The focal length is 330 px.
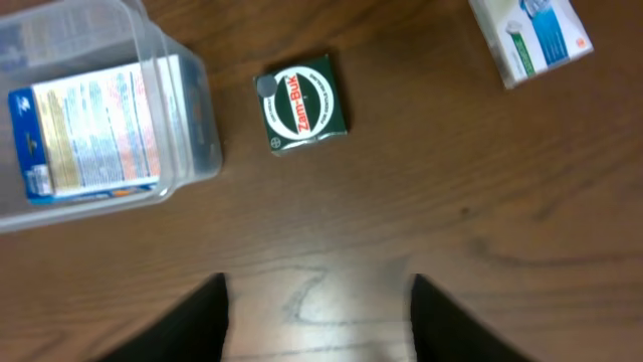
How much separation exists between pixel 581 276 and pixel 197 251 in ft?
1.074

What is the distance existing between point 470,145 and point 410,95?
63 millimetres

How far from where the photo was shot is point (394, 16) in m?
0.262

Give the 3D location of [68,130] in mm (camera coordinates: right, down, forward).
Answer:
(-216, -43, 279)

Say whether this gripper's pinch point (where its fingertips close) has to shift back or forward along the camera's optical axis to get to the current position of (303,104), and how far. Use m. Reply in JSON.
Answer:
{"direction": "forward", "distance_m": 0.158}

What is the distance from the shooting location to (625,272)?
251 millimetres

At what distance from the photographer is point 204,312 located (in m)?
0.071

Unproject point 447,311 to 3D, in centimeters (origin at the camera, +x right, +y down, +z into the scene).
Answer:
(2.8, 2.9, 7.1)

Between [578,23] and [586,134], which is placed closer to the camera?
[578,23]

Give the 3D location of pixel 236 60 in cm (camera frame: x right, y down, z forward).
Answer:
(-7.2, -10.4, 28.6)

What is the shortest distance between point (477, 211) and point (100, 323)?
37.9 cm

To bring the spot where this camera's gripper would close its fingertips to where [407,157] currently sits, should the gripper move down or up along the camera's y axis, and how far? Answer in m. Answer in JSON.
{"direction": "up", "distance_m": 0.053}

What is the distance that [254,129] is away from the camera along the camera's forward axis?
28.9 centimetres

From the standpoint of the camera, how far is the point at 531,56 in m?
0.221

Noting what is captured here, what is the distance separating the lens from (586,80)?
0.245 meters

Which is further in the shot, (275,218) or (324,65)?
(275,218)

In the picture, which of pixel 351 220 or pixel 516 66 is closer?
pixel 516 66

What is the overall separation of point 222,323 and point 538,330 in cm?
28.6

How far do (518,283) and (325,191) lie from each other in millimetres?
176

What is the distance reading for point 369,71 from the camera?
0.883 ft

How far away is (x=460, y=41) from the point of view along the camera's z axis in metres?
0.256

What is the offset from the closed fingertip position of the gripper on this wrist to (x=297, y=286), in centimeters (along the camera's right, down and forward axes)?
(-1.9, 6.1, 20.0)

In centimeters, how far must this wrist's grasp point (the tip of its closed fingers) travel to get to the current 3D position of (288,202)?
19.7

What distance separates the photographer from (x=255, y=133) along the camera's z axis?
0.949 ft

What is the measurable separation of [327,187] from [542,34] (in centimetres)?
18.9
